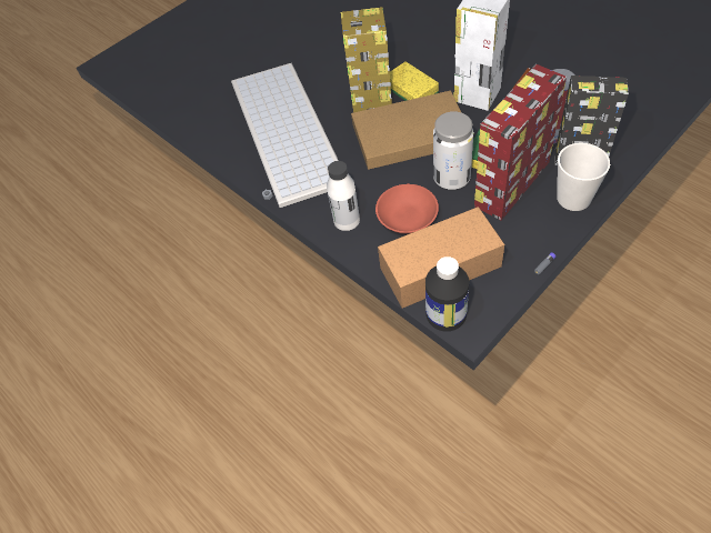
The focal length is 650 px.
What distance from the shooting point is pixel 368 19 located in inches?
44.60

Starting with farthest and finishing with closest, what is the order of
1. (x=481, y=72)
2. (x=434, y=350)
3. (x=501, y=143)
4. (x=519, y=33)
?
(x=434, y=350)
(x=519, y=33)
(x=481, y=72)
(x=501, y=143)

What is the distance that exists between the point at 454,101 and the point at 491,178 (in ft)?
0.859

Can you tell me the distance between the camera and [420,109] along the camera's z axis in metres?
1.222

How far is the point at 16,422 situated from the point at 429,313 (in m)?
1.332

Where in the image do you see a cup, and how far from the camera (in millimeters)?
[582, 167], 1083 millimeters

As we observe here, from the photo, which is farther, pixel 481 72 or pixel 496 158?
pixel 481 72

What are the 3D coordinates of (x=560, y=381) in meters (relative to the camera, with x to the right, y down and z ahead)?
(0.534, 0.300, 1.672)

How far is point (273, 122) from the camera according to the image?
49.71 inches

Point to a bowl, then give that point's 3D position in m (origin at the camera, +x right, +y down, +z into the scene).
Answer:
(407, 208), at (0.090, -0.101, 1.124)

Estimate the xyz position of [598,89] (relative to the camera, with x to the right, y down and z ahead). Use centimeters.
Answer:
(38.1, -27.8, 100.5)

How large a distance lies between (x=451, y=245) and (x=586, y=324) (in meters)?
0.918

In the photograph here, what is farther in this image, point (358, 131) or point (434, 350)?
point (434, 350)

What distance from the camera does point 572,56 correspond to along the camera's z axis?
1310mm

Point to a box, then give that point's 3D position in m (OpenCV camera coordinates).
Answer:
[480, 51], at (0.222, -0.381, 1.144)

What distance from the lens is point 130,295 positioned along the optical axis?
1.966 m

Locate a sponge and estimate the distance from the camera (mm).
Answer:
(411, 82), 1269 mm

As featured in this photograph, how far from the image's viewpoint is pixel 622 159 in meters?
1.143

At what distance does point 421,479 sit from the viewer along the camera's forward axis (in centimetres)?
157.1

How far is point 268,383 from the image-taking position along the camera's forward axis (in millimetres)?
1757

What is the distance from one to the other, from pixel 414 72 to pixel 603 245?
3.033ft
